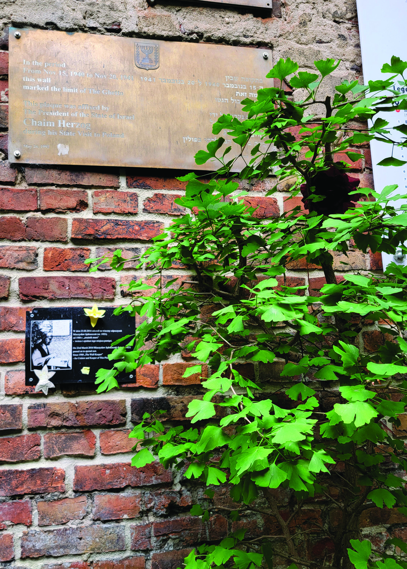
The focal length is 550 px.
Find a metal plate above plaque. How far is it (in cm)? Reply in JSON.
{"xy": [124, 98], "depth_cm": 159.8}
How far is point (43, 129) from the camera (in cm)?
155.1
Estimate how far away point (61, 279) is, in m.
1.537
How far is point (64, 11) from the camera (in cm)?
159.8
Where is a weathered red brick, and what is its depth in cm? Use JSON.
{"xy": [73, 541], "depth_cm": 143.9}
